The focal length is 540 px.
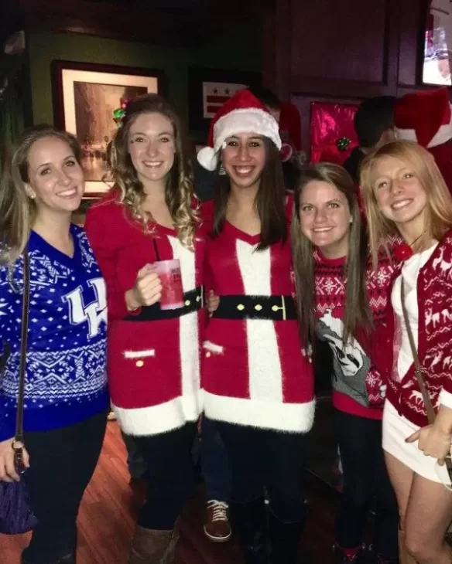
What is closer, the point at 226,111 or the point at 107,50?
the point at 226,111

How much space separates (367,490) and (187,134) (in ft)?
4.32

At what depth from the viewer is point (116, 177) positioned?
1742mm

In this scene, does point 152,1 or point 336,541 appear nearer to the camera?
point 336,541

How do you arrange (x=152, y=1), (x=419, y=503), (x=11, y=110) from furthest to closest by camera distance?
(x=11, y=110) → (x=152, y=1) → (x=419, y=503)

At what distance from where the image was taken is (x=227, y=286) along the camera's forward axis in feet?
5.64

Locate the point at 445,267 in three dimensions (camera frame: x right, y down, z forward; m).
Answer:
(0.54, -0.04, 1.34)

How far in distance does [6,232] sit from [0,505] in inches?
28.3

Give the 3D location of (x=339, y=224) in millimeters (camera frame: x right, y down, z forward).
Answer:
(349, -178, 1666)

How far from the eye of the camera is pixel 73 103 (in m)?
4.18

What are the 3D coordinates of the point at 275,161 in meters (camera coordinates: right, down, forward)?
(0.17, -0.40, 1.81)

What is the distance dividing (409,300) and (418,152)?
0.41 metres

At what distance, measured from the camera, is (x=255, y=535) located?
186 cm

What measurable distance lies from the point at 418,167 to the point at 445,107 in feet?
3.34

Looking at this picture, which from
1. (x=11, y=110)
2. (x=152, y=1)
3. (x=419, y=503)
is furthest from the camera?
(x=11, y=110)

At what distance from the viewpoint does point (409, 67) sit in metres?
3.47

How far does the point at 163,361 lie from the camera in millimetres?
1633

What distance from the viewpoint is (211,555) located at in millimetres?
2174

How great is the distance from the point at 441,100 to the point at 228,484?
1.92m

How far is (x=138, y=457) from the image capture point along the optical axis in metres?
2.75

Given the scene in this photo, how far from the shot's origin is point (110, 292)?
65.0 inches

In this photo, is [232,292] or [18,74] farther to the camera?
[18,74]

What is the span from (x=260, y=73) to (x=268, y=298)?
3.51 meters
